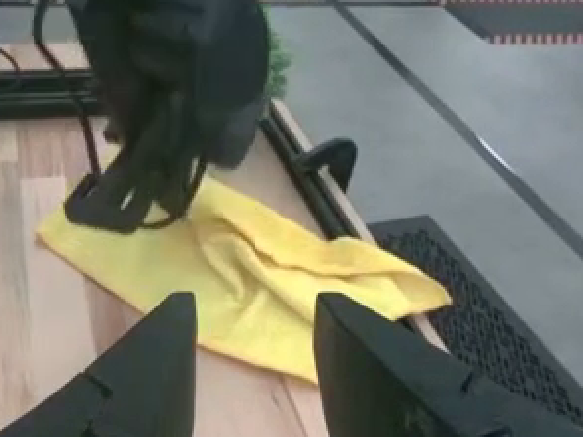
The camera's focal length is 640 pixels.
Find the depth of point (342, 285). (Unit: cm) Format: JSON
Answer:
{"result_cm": 53.3}
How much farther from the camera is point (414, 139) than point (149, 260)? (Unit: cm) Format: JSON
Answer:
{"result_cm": 196.3}
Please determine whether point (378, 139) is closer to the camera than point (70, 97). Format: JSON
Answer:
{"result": false}
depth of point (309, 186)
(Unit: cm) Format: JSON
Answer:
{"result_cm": 64.3}
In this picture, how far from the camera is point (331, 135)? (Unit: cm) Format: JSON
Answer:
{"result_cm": 242.2}
